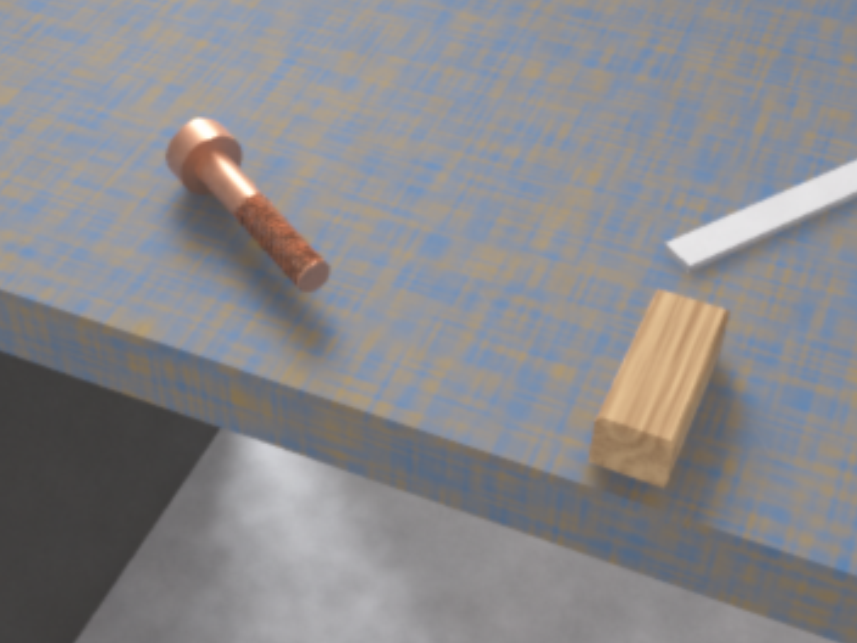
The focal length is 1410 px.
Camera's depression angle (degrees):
46 deg
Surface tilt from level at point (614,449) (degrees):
90 deg
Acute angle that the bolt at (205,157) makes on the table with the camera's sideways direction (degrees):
55 deg
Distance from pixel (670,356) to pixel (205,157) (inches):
7 inches
